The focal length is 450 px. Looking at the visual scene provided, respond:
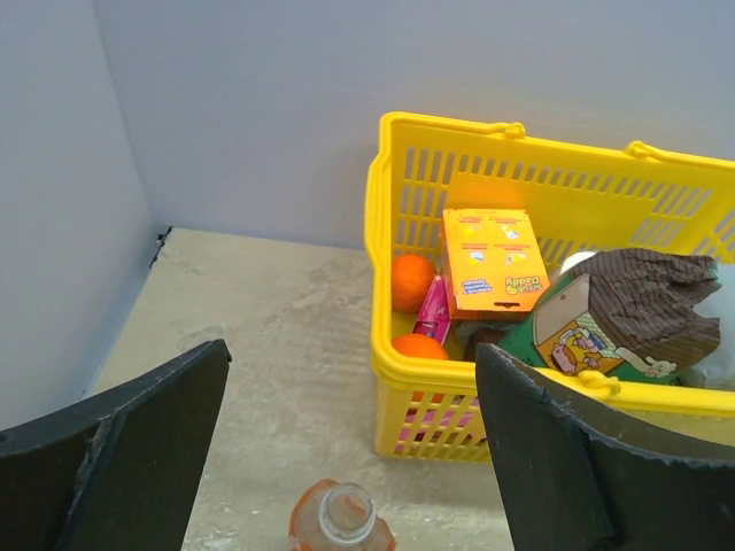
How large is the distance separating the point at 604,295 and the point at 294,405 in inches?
13.19

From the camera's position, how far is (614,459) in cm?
6.5

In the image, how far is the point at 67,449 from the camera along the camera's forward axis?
0.071 meters

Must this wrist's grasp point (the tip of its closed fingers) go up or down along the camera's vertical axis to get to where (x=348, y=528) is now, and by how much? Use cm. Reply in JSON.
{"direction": "down", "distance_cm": 10.9}

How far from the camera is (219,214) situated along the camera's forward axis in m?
0.639

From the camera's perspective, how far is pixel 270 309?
58.0 centimetres

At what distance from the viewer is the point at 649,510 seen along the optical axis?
57 mm

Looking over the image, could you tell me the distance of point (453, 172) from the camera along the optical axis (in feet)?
1.697

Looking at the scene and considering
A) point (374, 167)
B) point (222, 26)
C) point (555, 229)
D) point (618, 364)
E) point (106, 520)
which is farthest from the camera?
point (555, 229)

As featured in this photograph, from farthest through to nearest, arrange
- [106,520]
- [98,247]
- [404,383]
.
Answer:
[98,247] → [404,383] → [106,520]

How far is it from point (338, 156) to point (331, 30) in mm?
148

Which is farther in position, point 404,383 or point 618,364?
point 618,364

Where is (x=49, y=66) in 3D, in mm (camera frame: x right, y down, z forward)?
(-296, -194, 404)

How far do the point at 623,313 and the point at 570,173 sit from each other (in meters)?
0.236

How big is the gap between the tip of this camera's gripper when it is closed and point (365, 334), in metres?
0.430

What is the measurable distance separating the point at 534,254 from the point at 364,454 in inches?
11.27

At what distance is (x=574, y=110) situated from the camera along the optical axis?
50.9cm

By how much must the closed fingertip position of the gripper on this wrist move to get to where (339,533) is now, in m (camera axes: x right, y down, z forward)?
(-0.011, 0.111, 0.088)

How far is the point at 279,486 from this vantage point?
0.443 meters

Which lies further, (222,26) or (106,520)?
(222,26)

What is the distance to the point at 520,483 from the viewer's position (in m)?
0.105

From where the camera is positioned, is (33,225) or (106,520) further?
(33,225)

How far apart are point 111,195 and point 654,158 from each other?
0.634 metres

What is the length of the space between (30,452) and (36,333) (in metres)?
0.454

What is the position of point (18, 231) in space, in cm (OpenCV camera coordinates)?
(-31.3, -4.2, 38.9)

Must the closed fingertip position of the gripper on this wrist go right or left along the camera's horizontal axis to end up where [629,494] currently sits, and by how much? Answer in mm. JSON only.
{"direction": "right", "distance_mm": 43}

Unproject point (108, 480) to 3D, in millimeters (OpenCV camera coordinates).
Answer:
(-49, 37, 81)
